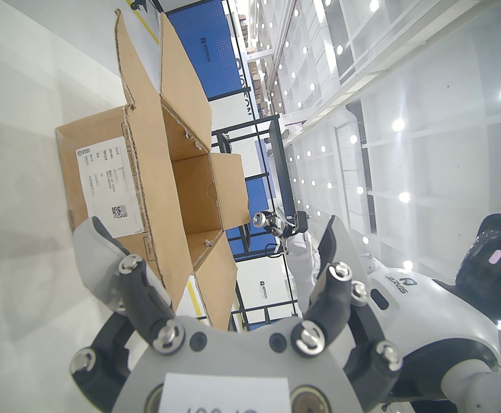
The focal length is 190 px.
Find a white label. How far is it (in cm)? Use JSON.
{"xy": [107, 180], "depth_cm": 24.2}
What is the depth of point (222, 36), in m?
2.812
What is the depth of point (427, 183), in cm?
362.2
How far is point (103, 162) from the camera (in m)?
0.241
